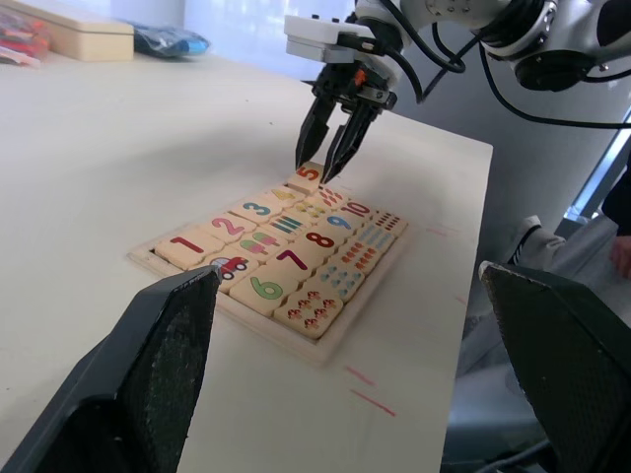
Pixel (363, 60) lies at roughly 31.3 centimeters from the camera.
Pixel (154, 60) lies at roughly 71.9 centimeters from the camera.
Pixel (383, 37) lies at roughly 32.2 centimeters from the camera.
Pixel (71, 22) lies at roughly 56.4 centimeters from the camera.
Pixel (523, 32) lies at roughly 33.6 centimeters from the camera.
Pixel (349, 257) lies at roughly 27.0 centimeters from the camera.
